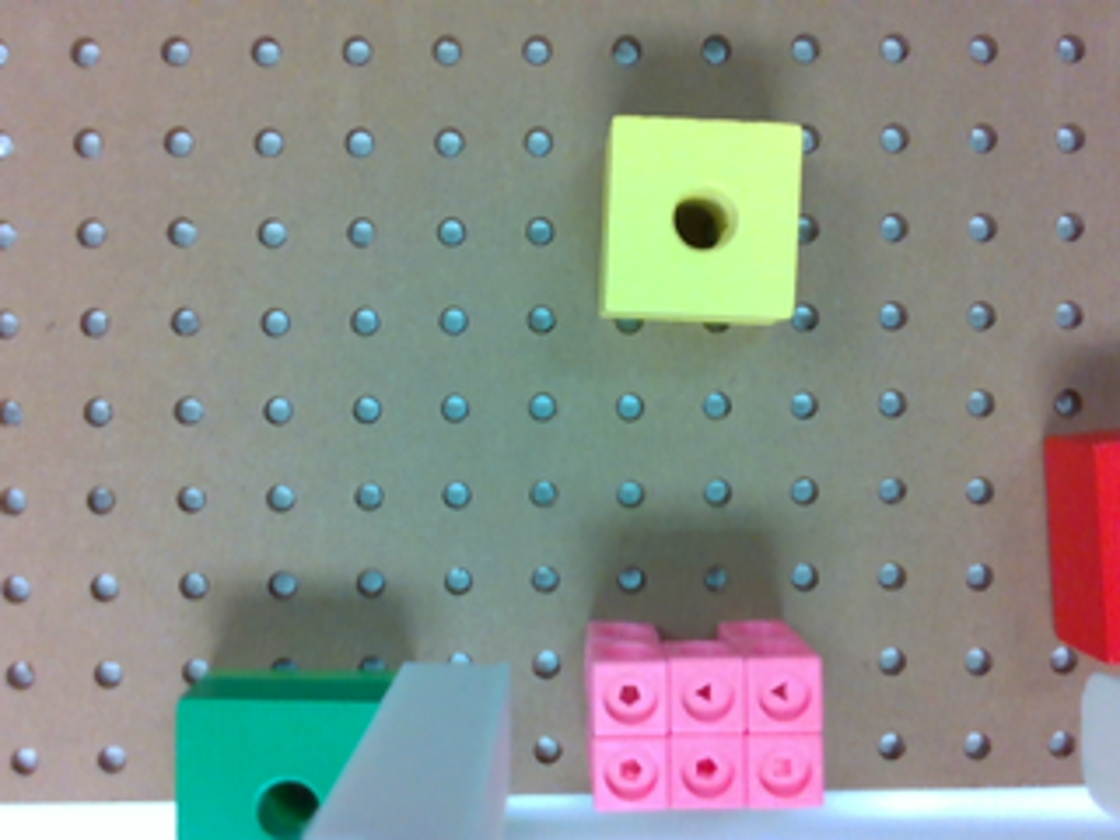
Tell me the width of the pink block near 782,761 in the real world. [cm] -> 2.0
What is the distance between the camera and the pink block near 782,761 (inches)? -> 11.0
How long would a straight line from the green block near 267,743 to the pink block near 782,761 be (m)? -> 0.134
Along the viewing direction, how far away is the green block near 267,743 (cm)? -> 28.3
